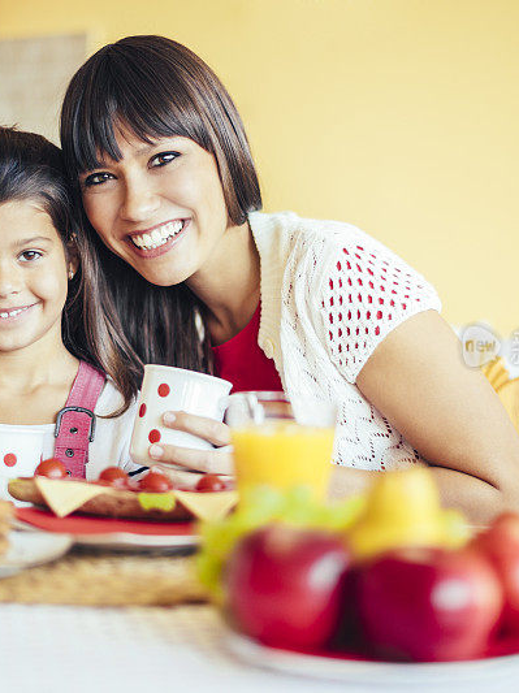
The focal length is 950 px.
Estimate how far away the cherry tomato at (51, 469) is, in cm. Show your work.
Edges: (36, 468), (68, 474)
Real span ≈ 3.7 cm
Span in pixels = sqrt((68 - 36)^2 + (474 - 468)^2) = 33 px
Distance from the camera = focal length * real span / span in pixels = 950 * 3.7 / 33 = 106.5 cm
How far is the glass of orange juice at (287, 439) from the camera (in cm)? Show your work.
Edges: (225, 421), (336, 421)
Real span ≈ 10.1 cm
Span in pixels = 336 - 225 = 111 px
Distance from the camera = focal length * real span / span in pixels = 950 * 10.1 / 111 = 86.4 cm
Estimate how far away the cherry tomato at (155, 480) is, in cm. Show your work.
Edges: (138, 483), (172, 483)
Real span ≈ 3.6 cm
Span in pixels = 172 - 138 = 34 px
Distance from the camera = focal length * real span / span in pixels = 950 * 3.6 / 34 = 100.6 cm
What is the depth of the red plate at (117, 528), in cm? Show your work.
Edges: (17, 524), (197, 539)
Real span ≈ 17.5 cm
Span in pixels = sqrt((197 - 17)^2 + (539 - 524)^2) = 181 px
Distance from the camera = focal length * real span / span in pixels = 950 * 17.5 / 181 = 91.9 cm
